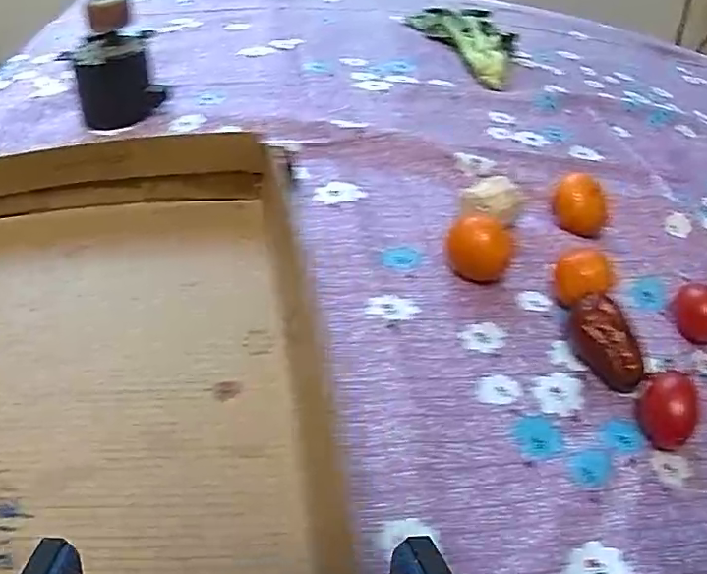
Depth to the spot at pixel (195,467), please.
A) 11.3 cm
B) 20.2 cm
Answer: B
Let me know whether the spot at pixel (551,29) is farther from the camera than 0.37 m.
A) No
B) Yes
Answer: B
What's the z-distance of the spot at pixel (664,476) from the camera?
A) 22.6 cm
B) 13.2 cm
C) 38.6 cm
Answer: A
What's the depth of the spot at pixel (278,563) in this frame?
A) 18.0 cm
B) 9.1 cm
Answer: A
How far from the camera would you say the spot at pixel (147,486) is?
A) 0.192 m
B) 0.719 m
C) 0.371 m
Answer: A
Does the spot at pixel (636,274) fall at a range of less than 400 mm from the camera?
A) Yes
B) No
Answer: A
